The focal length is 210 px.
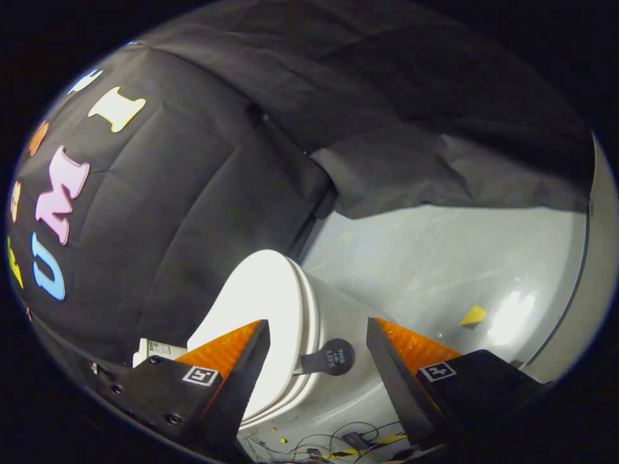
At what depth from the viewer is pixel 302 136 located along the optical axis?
2.359 ft

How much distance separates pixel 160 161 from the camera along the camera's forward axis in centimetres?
51.7

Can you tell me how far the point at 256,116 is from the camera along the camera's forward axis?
64.4 cm

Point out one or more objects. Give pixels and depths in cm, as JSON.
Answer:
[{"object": "floor", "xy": [448, 258], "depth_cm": 47.9}, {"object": "toilet", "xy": [313, 335], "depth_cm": 20.6}]

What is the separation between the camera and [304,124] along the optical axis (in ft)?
2.153

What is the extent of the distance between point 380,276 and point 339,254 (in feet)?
0.657

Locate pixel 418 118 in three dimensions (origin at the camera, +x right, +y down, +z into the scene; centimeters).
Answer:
(28.2, -34.8, 42.7)

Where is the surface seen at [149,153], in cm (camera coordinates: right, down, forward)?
(-51.6, -29.7, 48.9)

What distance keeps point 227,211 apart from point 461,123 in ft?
2.490

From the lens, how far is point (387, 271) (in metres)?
0.592

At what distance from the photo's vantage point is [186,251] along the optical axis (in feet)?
2.074

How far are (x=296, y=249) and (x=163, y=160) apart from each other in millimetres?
645

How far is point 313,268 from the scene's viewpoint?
31.90 inches

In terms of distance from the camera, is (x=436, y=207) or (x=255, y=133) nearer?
(x=436, y=207)

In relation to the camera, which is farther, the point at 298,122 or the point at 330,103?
the point at 298,122

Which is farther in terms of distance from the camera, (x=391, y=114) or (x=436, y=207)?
(x=436, y=207)

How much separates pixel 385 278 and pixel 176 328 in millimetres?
846

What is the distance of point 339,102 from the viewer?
51.2 cm
